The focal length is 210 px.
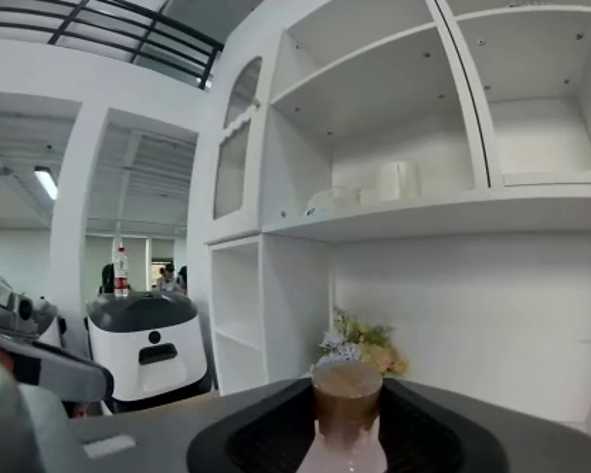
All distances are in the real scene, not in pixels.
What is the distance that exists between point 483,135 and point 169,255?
223.13 inches

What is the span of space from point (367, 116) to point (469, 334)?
2.163 feet

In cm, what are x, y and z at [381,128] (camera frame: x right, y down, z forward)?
(24.4, -34.0, 60.0)

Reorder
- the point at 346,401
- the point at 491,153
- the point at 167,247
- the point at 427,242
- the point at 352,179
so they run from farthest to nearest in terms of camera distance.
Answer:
the point at 167,247 > the point at 352,179 > the point at 427,242 > the point at 491,153 > the point at 346,401

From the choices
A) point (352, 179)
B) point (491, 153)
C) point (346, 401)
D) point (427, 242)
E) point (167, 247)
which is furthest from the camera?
point (167, 247)

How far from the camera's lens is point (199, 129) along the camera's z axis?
205.8 centimetres

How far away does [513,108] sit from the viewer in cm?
33.0

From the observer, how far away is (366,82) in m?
0.466

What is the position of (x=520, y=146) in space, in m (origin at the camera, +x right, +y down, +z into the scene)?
(0.493, -0.246, 0.319)

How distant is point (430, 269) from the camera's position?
0.460 m

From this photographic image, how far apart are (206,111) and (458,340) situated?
2.494 meters

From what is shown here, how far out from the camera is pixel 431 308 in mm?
442

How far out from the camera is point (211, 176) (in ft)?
2.548

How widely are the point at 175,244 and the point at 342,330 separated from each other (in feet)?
17.060

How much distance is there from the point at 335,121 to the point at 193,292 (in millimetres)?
1494

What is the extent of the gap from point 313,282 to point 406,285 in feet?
0.849

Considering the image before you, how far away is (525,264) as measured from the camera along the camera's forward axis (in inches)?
11.52

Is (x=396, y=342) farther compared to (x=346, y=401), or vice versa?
(x=396, y=342)

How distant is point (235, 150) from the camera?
674 mm

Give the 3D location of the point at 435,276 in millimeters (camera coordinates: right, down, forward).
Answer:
(344, 92, 447)

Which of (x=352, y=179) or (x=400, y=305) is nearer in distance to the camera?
(x=400, y=305)

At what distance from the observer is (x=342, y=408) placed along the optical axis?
0.222 ft

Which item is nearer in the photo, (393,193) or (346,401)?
(346,401)
